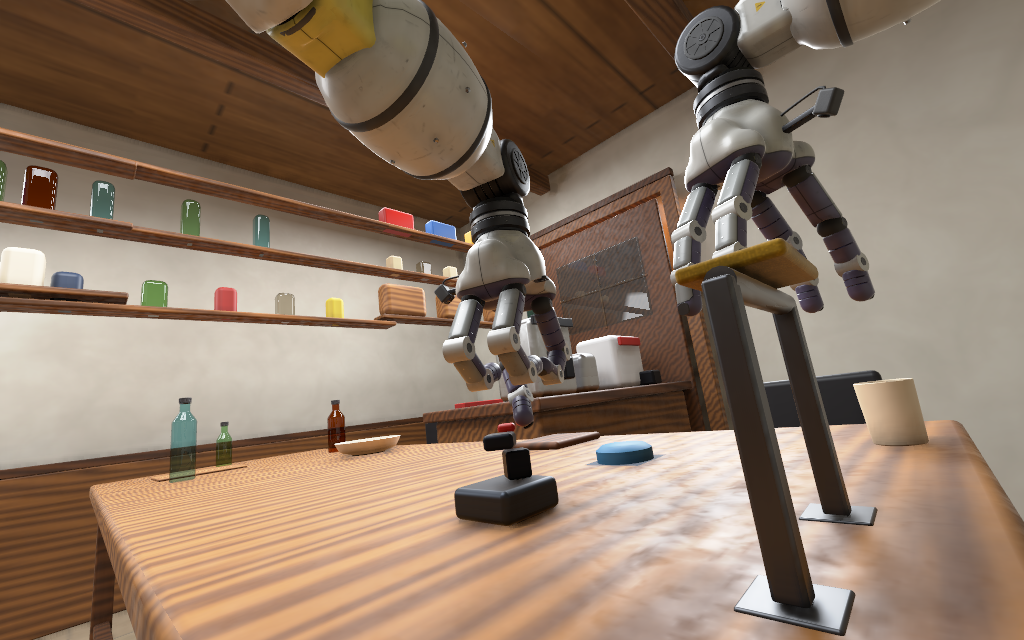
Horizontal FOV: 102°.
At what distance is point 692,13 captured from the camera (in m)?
2.656

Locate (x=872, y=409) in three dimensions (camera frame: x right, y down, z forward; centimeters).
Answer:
(51.9, 12.9, 59.7)

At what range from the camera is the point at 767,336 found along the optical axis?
285.5 cm

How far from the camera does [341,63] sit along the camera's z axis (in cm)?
36.8

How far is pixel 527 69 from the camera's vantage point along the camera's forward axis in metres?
2.936

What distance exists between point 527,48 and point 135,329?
3.307 metres

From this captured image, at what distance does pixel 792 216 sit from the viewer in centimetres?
279.4

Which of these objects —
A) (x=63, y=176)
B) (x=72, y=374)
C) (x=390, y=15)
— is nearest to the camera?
(x=390, y=15)

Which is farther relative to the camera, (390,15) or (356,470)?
(356,470)

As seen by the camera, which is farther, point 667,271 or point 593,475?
point 667,271

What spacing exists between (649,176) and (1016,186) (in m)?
1.987

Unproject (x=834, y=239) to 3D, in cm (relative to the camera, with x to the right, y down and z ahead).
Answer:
(40.4, -10.1, 51.9)

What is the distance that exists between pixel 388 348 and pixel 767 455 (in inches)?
167.19

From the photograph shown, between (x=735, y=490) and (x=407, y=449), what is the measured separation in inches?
55.97

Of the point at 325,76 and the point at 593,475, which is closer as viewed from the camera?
the point at 325,76

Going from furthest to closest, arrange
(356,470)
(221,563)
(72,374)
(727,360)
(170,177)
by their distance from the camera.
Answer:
(72,374) > (170,177) > (356,470) > (221,563) > (727,360)

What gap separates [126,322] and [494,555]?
11.969 ft

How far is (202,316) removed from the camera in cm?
216.3

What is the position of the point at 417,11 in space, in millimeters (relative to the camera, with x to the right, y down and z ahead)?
(-86, -280, 376)

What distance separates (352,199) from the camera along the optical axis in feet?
14.202

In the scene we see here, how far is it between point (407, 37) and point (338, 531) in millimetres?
531

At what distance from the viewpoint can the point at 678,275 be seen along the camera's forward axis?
296mm

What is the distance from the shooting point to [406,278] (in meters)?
3.191
